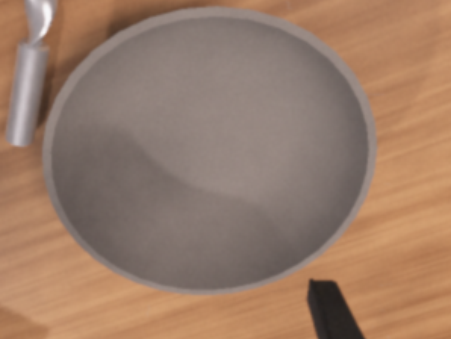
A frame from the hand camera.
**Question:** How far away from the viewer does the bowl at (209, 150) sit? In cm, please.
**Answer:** 18.7 centimeters

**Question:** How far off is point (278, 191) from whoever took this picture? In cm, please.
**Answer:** 19.8 centimeters

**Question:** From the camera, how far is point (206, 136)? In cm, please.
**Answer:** 18.4 centimeters

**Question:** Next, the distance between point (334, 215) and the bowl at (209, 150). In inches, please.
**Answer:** 2.2 inches

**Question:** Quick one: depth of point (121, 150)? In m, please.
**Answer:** 0.182 meters

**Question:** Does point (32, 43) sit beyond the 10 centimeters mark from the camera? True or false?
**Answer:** true

